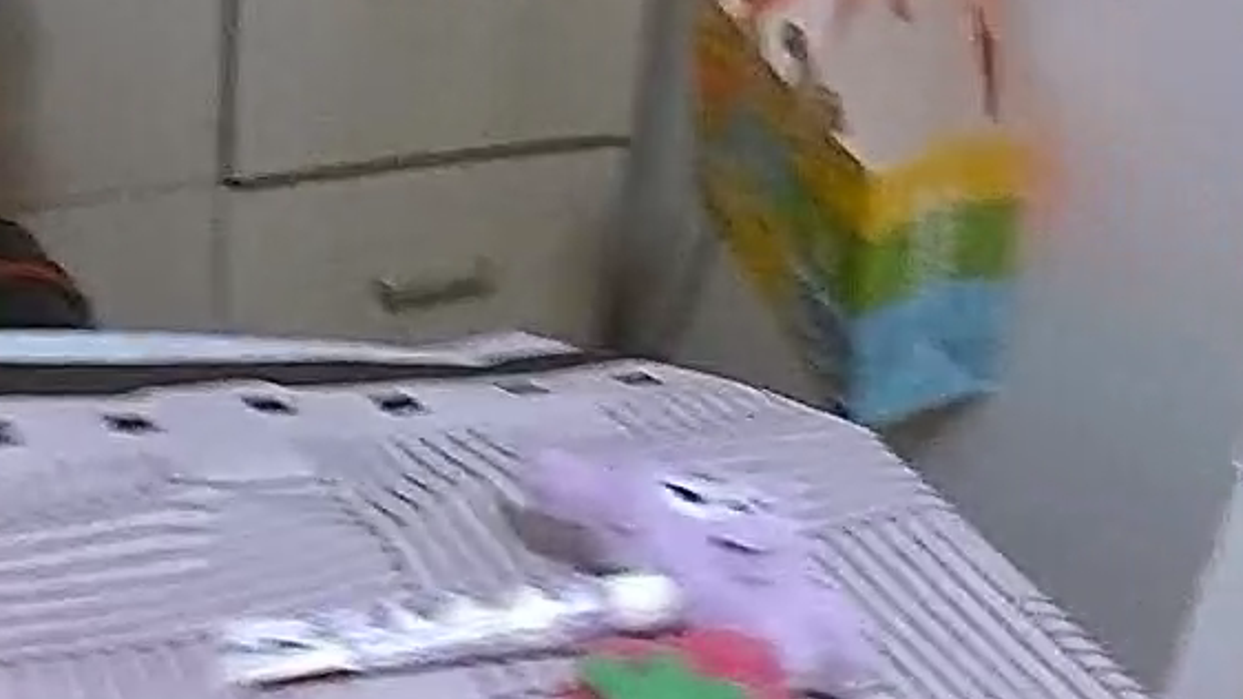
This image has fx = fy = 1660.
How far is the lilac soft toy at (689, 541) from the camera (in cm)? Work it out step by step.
Physical size ≈ 11.9 cm
Edges: (530, 455), (865, 636)
Size in pixels = √((865 - 530)² + (636 - 455)²) = 381 px
Distance from the camera = focal length · physical size / size in pixels = 1660 · 11.9 / 381 = 51.8 cm
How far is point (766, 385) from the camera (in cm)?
125.1
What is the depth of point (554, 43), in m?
1.254
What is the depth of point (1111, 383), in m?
0.908
